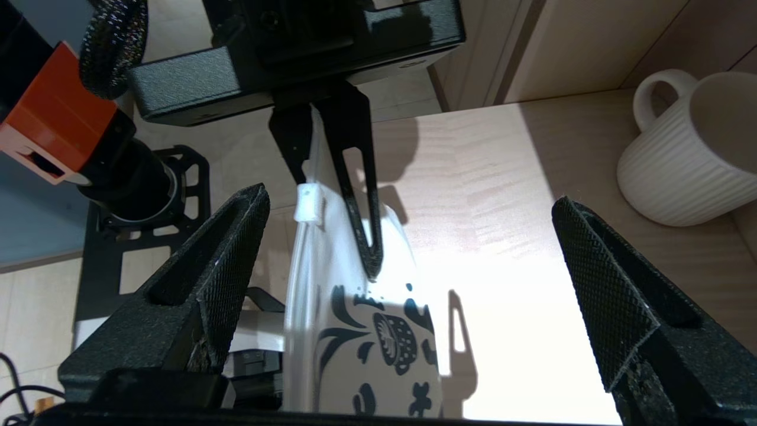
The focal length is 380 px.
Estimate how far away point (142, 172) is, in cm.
43.7
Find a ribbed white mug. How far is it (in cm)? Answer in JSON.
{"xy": [692, 160], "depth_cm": 27.4}
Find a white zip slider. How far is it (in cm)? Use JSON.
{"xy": [309, 203], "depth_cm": 12.4}
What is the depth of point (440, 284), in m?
0.321
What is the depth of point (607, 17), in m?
0.307
